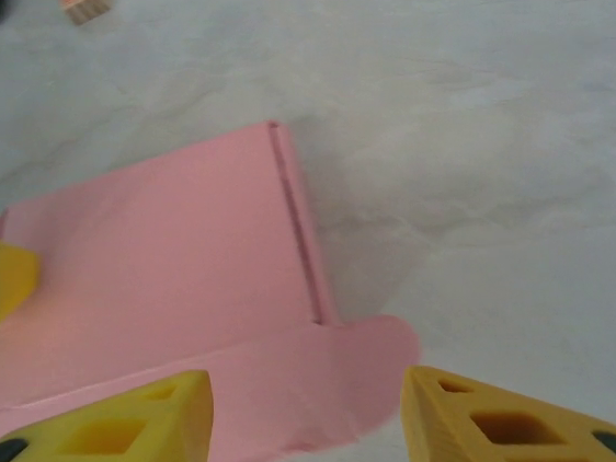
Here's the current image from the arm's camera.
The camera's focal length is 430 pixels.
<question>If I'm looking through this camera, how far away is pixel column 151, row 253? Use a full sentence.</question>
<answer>The distance between the lens and pixel column 151, row 253 is 180mm.</answer>
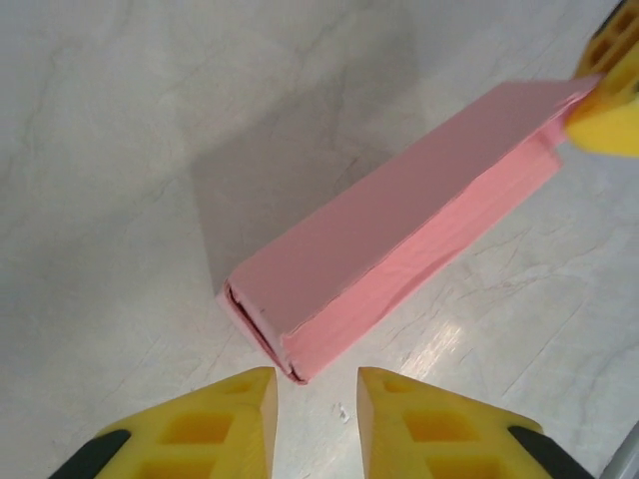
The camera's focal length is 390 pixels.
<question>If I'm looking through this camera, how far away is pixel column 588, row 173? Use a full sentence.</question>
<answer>The distance between the lens and pixel column 588, row 173 is 315mm.</answer>
